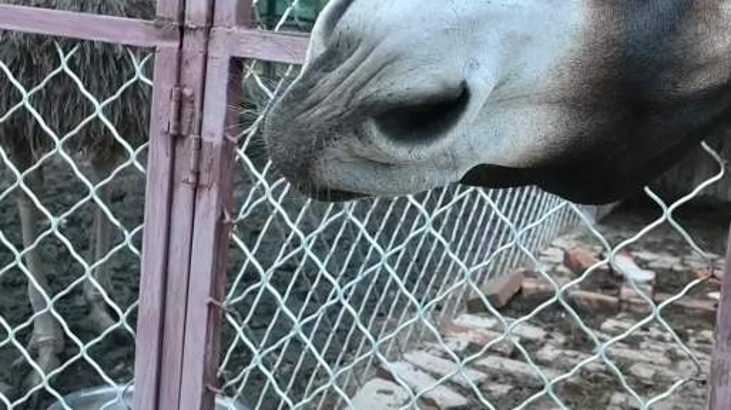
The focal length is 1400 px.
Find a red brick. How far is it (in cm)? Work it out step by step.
Position in the image: (479, 339)
Edge pixels: (441, 329), (513, 348)
Size in pixels = √((513 − 441)² + (348 − 329)²) = 74 px
Actual size ≈ 18.2 cm
Distance from the camera = focal length × actual size / size in pixels = 1400 × 18.2 / 74 = 344.3 cm
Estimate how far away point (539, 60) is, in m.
1.385
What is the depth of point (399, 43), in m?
1.317
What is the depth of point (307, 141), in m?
1.366
